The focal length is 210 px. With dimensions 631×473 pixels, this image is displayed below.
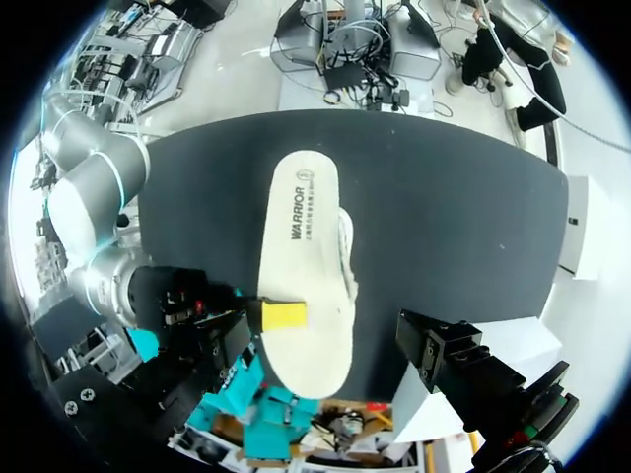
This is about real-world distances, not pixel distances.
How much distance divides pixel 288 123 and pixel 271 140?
4.3cm

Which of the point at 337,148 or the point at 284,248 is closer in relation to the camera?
the point at 284,248

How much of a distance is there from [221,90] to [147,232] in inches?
46.53

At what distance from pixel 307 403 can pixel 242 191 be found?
4.735 ft

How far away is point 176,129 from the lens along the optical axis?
1136 mm

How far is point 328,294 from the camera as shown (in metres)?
0.175

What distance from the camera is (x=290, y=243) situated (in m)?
0.183

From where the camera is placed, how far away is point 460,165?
0.284 m

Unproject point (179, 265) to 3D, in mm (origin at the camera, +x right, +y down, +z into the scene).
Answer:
(-366, 58, 443)

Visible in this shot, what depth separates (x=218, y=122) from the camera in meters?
0.341

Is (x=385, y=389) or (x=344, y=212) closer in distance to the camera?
(x=344, y=212)

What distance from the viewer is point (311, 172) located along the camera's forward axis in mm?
197

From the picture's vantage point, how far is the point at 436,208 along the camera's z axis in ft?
1.019

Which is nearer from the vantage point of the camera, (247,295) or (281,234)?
(281,234)

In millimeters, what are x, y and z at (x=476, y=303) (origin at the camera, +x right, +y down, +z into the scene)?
(320, 125, 332)

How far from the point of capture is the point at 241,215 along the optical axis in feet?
1.237

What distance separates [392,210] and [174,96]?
6.095ft

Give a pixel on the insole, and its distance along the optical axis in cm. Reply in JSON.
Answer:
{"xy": [301, 256], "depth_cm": 18.1}
